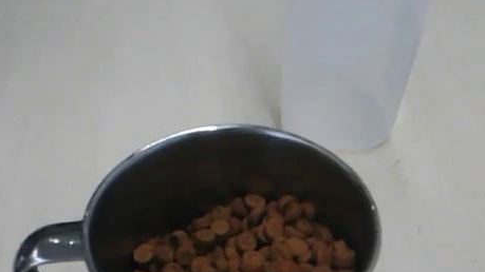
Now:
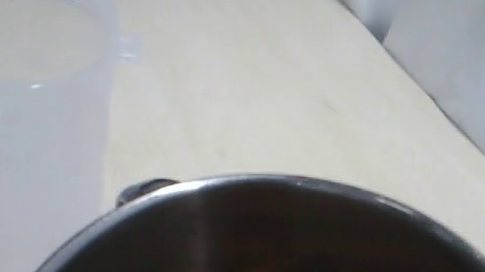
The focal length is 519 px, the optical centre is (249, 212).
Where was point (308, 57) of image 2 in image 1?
out of view
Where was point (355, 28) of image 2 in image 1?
out of view
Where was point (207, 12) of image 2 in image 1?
out of view
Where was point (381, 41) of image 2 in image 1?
out of view
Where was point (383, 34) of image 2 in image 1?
out of view
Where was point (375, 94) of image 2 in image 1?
out of view
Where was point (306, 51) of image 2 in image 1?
out of view
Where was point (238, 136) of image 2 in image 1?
out of view
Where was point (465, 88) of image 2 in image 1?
out of view
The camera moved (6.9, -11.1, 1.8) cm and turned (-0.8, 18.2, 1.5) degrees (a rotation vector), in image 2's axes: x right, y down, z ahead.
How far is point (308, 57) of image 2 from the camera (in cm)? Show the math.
Same point in image 1: out of view, so can't triangulate
Depth ≈ 55.5 cm
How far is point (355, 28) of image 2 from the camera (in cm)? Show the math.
Same point in image 1: out of view, so can't triangulate
Depth ≈ 62.9 cm
